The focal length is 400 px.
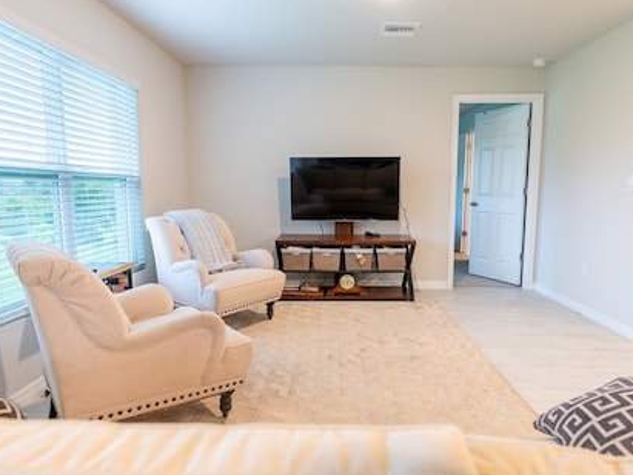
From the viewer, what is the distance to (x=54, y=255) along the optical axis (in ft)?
4.87

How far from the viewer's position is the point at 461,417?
1951 mm

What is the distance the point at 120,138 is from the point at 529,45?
3533 millimetres

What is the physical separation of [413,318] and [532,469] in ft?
10.2

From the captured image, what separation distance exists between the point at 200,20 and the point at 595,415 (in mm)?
3320

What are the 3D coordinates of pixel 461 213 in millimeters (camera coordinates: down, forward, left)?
(-400, 6784, -2477)

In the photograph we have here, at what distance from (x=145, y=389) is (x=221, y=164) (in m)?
3.03

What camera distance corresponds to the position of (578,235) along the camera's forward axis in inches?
143

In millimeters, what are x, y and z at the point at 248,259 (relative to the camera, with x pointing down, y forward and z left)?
(202, 3561, 596)

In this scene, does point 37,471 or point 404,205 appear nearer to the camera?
point 37,471

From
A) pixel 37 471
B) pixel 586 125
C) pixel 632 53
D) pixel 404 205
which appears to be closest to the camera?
pixel 37 471

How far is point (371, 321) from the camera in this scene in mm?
3382

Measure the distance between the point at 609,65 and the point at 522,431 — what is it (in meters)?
3.05

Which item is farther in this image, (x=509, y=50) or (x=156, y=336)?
(x=509, y=50)

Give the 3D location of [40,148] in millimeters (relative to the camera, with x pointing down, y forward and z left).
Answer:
(-491, 2272, 1534)

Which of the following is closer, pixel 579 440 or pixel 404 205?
pixel 579 440

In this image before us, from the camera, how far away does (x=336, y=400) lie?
83.1 inches

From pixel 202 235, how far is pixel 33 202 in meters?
1.37

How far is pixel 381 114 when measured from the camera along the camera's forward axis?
4.26m

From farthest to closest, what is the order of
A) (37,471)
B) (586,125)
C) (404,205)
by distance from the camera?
(404,205) → (586,125) → (37,471)

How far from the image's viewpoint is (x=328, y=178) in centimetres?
411

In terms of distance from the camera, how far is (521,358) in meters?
2.63

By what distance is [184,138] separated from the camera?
426 centimetres
